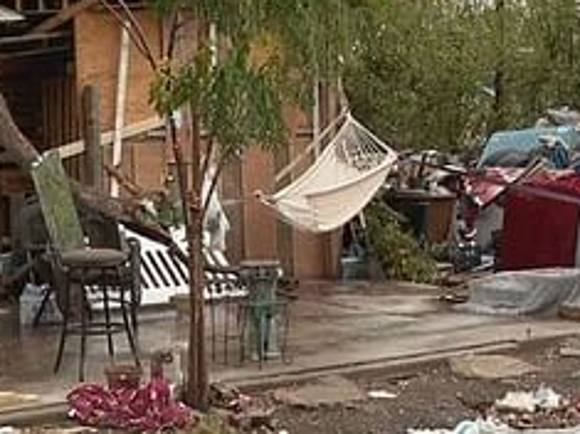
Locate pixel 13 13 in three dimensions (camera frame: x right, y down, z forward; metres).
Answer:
(-1.91, -1.41, 9.87)

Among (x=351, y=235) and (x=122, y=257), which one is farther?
(x=351, y=235)

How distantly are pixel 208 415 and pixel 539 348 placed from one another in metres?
2.60

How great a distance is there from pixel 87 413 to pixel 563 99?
30.8ft

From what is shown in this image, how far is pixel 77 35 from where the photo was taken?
978cm

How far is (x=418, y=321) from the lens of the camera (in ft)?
29.1

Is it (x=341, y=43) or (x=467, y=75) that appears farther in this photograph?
(x=467, y=75)

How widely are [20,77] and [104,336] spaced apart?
371 centimetres

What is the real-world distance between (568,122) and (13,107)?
5.51 meters

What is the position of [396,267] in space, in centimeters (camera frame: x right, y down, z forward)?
(83, 40, 1133)

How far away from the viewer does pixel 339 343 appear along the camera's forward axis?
7.94 m

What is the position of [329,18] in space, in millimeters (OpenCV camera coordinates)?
(168, -851, 6152)

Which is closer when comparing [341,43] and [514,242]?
[341,43]

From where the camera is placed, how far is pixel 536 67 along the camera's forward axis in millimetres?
14558

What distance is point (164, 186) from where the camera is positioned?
9.83 metres

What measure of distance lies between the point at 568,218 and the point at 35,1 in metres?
4.07

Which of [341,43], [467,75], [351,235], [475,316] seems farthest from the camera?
[467,75]

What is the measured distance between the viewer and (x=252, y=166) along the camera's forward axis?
10702 millimetres

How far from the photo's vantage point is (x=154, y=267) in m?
9.20

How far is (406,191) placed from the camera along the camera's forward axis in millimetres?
12397

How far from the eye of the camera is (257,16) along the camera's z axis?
5.83m

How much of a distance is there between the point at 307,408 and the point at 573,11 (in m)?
8.65

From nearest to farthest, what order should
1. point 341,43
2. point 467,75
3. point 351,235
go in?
point 341,43, point 351,235, point 467,75
